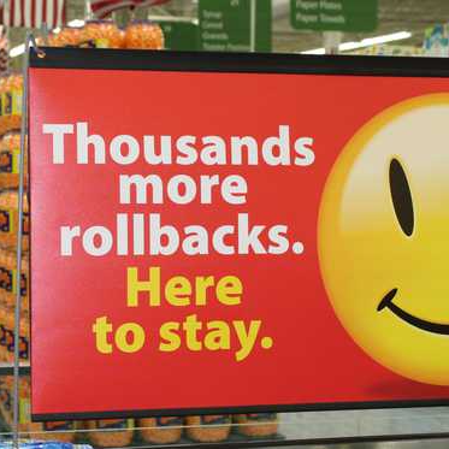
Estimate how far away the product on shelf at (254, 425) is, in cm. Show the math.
Endpoints: (235, 426), (278, 425)
Physical size ≈ 8.0 cm
Apparent size = √((278 - 235)² + (426 - 425)²) = 43 px
Focal length ≈ 1170 px
Distance = focal length · physical size / apparent size = 1170 · 8.0 / 43 = 217.7 cm
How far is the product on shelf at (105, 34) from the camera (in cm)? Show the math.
Endpoints: (83, 34), (124, 34)
Physical size ≈ 19.3 cm
Apparent size = 124 - 83 = 41 px
Distance = focal length · physical size / apparent size = 1170 · 19.3 / 41 = 550.8 cm
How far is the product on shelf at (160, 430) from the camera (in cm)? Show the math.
Endpoints: (138, 430), (183, 427)
Physical size ≈ 8.2 cm
Apparent size = √((183 - 138)² + (430 - 427)²) = 45 px
Distance = focal length · physical size / apparent size = 1170 · 8.2 / 45 = 213.2 cm
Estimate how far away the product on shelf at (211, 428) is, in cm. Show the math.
Endpoints: (185, 428), (231, 428)
Physical size ≈ 9.1 cm
Apparent size = 231 - 185 = 46 px
Distance = focal length · physical size / apparent size = 1170 · 9.1 / 46 = 231.5 cm
